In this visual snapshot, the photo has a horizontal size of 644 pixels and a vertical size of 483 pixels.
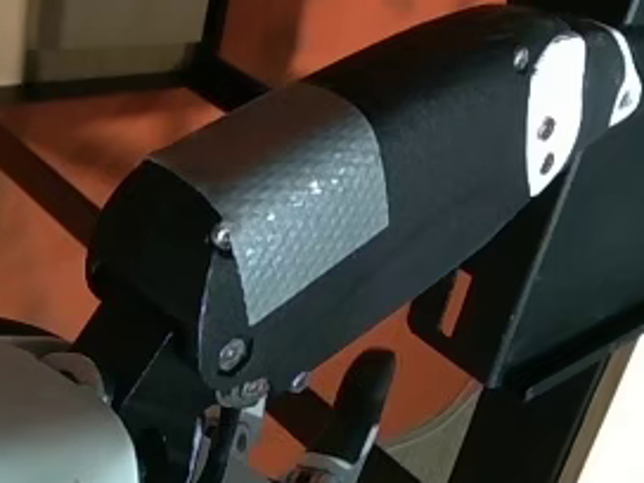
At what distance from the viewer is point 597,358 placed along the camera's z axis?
326mm

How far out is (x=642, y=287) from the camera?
352 mm

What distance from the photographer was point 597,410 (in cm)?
40.0

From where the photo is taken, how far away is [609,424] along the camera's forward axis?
1.383ft

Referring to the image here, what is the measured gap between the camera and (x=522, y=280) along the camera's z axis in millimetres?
275
